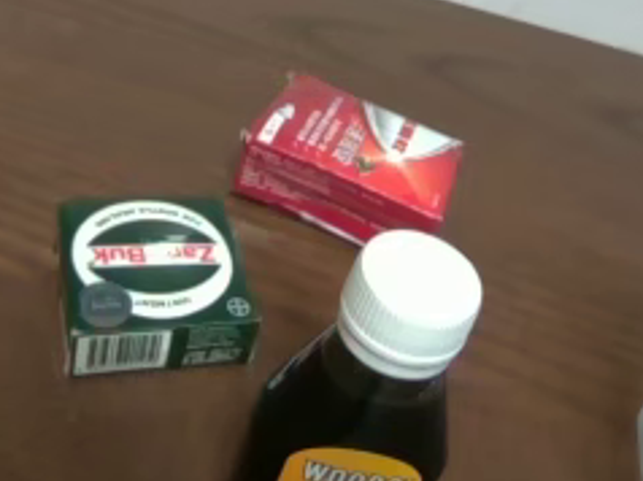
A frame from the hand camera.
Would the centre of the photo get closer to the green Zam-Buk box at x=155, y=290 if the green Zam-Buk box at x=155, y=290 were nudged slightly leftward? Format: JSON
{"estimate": "no"}
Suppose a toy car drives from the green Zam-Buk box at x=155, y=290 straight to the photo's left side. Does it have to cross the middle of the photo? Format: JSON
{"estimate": "no"}
